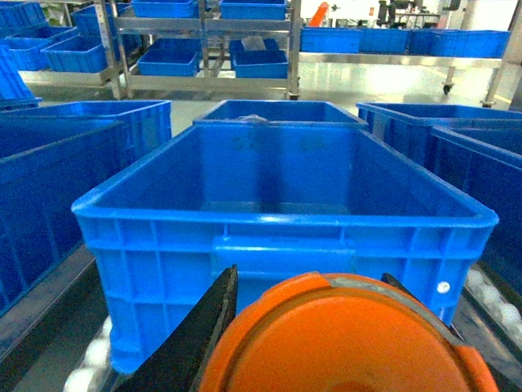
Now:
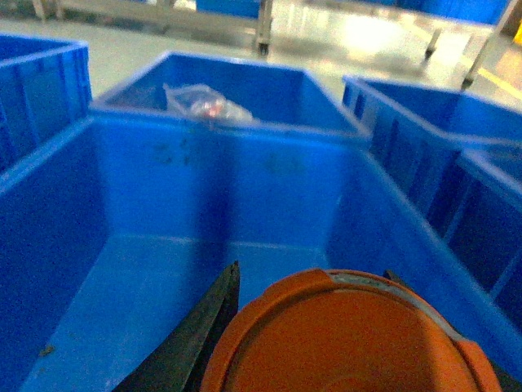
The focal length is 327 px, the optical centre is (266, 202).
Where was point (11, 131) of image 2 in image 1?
[135, 151]
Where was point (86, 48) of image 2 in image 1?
[169, 104]
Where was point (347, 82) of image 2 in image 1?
[359, 105]
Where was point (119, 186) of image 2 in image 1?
[211, 166]
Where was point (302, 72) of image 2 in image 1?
[324, 102]
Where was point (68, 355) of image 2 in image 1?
hidden
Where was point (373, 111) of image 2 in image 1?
[379, 120]
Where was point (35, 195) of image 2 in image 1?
[181, 152]
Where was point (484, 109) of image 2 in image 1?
[475, 113]
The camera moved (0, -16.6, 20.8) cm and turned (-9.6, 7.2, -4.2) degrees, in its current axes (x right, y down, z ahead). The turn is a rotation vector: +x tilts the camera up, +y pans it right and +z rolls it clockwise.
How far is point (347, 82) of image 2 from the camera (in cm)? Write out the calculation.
Match in image 1: (359, 105)
Lens distortion: small
Corrected for the turn = (359, 105) rotated by (9.6, -7.2, 4.2) degrees = (329, 52)
Shift in y = 52 − 82 = -30 px
Pixels from centre = 52 − 202 = -150 px
Depth = (focal length × move down − pixels from centre × move ahead) / shift = (327 × (-16.6) − (-150) × 20.8) / (-30) = (-5428.2 − (-3120)) / (-30) = -2308.2 / (-30) = 76.9 cm
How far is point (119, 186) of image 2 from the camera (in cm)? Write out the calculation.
Match in image 1: (211, 166)
Lens distortion: small
Corrected for the turn = (211, 166) rotated by (9.6, -7.2, 4.2) degrees = (170, 101)
Shift in y = 101 − 186 = -85 px
Pixels from centre = 101 − 202 = -101 px
Depth = (focal length × move down − pixels from centre × move ahead) / shift = (327 × (-16.6) − (-101) × 20.8) / (-85) = (-5428.2 − (-2100.8)) / (-85) = -3327.4 / (-85) = 39.1 cm
